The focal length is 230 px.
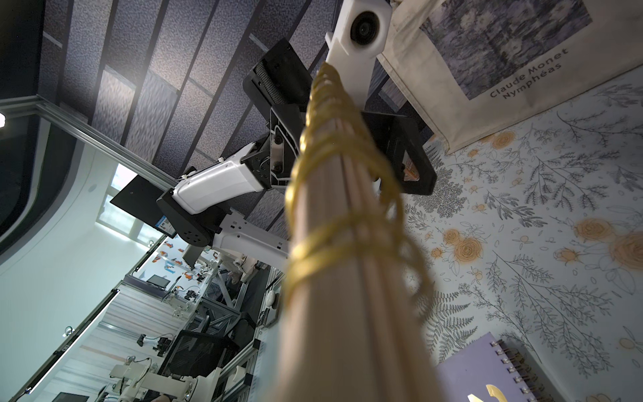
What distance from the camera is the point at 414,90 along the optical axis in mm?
488

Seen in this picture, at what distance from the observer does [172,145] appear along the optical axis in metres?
0.707

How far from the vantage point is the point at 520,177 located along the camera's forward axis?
0.366 m

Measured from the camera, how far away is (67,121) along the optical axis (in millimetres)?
649

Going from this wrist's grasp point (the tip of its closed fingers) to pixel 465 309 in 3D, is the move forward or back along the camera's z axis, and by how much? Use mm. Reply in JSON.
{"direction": "forward", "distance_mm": 234}

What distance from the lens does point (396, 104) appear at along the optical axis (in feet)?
2.133

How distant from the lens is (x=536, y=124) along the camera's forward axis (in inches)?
15.42

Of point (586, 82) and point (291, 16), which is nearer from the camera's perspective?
point (586, 82)

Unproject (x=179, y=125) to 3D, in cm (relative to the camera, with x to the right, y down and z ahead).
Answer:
(-43.8, -21.6, 67.4)

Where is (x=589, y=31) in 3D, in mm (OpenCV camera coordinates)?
(379, -228, 320)

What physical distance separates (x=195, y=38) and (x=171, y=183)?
16.53 inches

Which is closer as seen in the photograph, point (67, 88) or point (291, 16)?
point (291, 16)

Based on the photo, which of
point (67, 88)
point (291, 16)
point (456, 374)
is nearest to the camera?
point (456, 374)

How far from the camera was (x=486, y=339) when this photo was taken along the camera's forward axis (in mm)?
267

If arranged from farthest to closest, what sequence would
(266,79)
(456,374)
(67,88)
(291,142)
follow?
(67,88), (456,374), (266,79), (291,142)

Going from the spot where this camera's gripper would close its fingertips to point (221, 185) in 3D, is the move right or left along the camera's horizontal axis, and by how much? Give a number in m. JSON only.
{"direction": "left", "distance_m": 0.165}

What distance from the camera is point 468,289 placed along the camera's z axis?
1.116ft

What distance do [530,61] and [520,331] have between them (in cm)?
38.6

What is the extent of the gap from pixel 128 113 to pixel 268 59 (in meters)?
0.679

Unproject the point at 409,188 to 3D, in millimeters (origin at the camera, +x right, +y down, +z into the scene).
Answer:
(73, -11, 193)

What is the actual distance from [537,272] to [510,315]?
61 mm

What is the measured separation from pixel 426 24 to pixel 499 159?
261 millimetres

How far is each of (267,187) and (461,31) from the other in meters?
0.405

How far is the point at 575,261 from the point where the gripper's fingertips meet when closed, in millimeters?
335

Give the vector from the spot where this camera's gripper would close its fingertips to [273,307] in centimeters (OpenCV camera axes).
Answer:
(-19.9, 32.7, 77.3)

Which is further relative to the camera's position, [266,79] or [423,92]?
[423,92]

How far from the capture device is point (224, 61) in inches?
23.26
